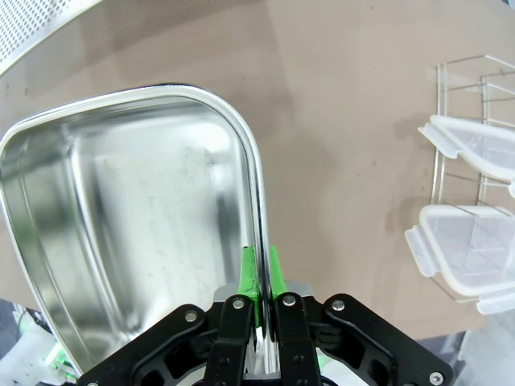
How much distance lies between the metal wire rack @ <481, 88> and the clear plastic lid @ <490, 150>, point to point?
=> 0.093 m
